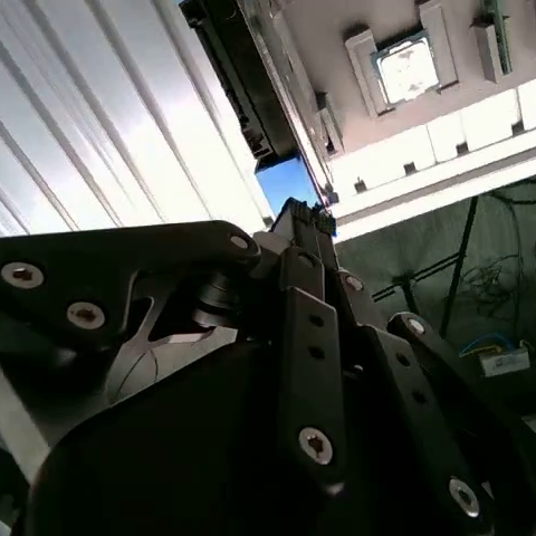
I'm wondering whether the processor chip is less wide than 5 cm. Reply YES or NO.
YES
I want to know how far the processor chip is from the camera. Round it. Tell me briefly.
28 cm from the camera.
